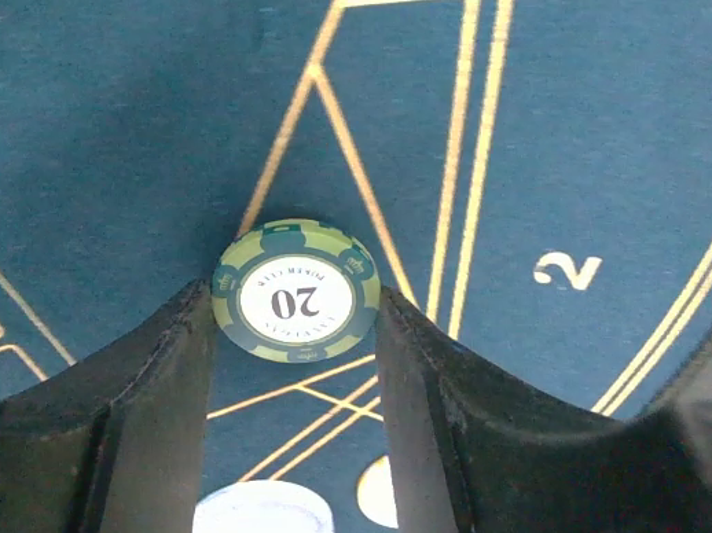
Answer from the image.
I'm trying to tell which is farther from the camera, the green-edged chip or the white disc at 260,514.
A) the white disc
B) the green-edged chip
A)
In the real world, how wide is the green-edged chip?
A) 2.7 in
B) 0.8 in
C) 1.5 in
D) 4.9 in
C)
